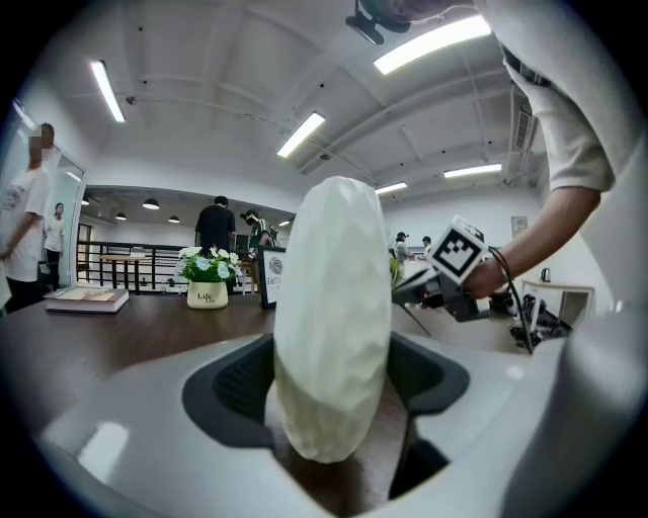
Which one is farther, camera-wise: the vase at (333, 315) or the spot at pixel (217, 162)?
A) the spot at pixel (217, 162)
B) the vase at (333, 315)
A
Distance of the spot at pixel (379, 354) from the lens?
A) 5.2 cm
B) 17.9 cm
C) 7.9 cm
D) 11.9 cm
C
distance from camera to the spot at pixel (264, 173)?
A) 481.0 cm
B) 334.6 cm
B
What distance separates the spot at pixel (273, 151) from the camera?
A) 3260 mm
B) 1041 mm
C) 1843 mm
A
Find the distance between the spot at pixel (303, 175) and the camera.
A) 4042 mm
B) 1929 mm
A
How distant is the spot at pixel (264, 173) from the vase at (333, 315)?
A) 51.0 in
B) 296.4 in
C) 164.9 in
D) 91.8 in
C
